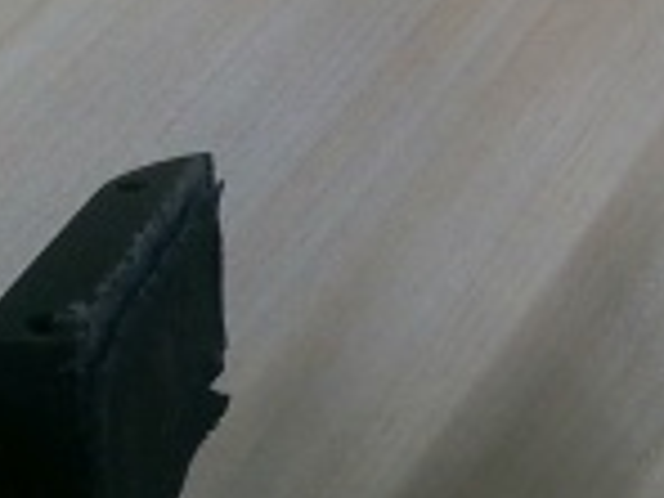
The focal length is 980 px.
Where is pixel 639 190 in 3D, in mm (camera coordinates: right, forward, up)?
(45, 138, 8)

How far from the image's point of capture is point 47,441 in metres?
0.071

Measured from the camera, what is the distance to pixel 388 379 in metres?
0.131

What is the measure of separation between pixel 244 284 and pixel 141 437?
0.186ft

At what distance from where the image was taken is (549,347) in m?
0.132

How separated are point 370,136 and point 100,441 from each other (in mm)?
79

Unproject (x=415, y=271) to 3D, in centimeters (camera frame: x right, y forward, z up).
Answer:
(1.2, 13.5, -0.3)

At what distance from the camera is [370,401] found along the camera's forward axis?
0.130m

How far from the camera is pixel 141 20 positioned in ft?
0.480

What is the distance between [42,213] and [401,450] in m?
0.058

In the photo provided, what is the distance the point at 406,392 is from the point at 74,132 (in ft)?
0.195

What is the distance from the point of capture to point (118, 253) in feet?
0.258

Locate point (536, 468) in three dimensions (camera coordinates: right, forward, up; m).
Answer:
(0.027, 0.127, -0.028)

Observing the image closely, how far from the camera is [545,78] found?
14.3cm

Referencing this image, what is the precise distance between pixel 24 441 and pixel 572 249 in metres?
0.086

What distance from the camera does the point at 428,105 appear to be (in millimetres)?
142

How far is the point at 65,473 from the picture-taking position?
7.2 centimetres

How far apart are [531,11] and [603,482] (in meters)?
0.070
